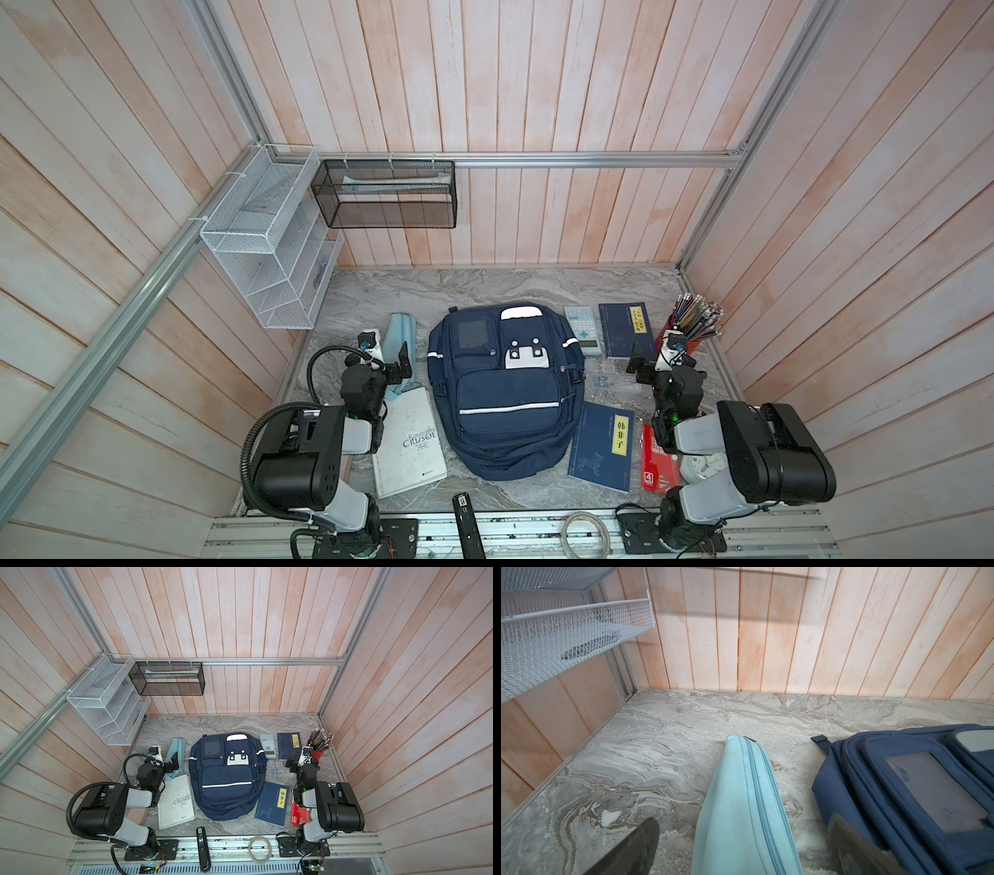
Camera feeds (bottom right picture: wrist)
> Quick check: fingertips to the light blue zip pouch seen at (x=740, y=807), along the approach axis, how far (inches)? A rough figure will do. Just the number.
2
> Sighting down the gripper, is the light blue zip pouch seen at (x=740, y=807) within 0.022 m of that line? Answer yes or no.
no
